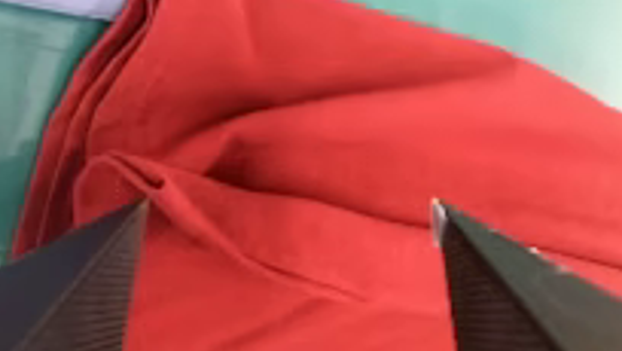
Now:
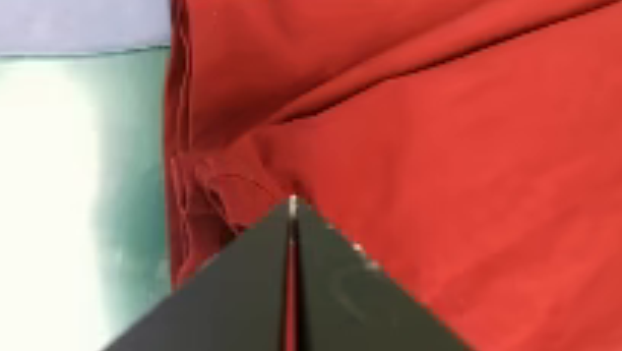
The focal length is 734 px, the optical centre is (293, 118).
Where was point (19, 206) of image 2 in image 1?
out of view
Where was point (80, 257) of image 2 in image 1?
out of view
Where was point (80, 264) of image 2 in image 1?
out of view
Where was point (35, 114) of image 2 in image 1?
out of view
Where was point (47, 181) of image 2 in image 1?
out of view
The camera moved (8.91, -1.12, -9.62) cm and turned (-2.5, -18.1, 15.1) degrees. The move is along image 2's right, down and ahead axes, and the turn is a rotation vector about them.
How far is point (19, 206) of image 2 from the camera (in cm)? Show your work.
In image 1: out of view, so can't triangulate
Depth ≈ 38.1 cm
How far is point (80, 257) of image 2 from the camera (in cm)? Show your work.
In image 1: out of view, so can't triangulate
Depth ≈ 38.3 cm
